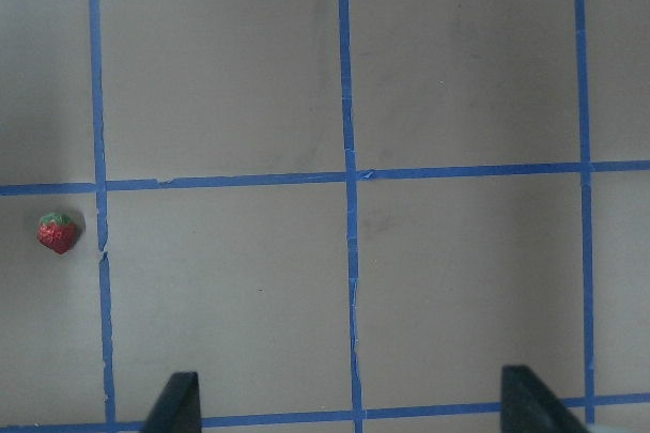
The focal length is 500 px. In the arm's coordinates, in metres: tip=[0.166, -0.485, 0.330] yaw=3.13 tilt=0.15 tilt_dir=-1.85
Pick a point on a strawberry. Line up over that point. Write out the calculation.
Strawberry: pixel (57, 231)
Where the gripper would land: (312, 274)
Gap right in the picture: about -0.235 m
Gap up in the picture: about 0.049 m
Picture right, in the arm's axes = (cos(yaw), sin(yaw)) = (cos(3.13), sin(3.13)) = (-1.000, 0.012)
Picture up, in the arm's axes = (-sin(yaw), cos(yaw)) = (-0.012, -1.000)
Move = gap right * picture right + gap up * picture up = -0.235 * (-1.000, 0.012) + 0.049 * (-0.012, -1.000) = (0.234, -0.052) m
Goal = tip + move = (0.166, -0.485) + (0.234, -0.052) = (0.400, -0.537) m
Length of the move = sqrt(0.234^2 + (-0.052)^2) = 0.240 m
Lined up already (within 0.02 m)? 0.240 >= 0.02, so no
